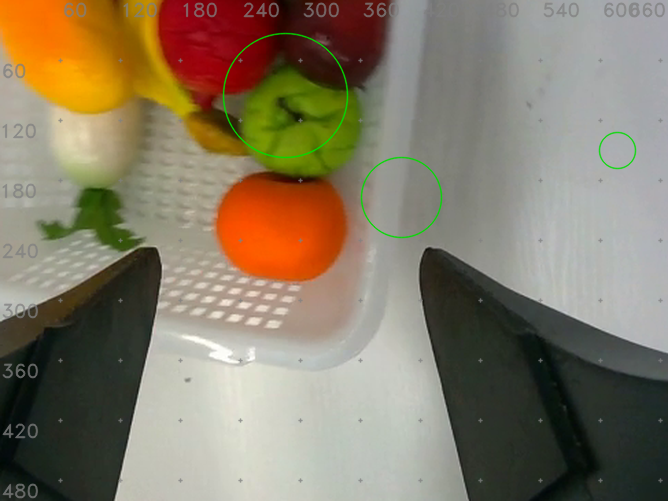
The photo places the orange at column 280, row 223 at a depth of 28.2 centimeters.
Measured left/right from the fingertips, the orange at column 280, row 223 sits 0.5 centimeters to the left.
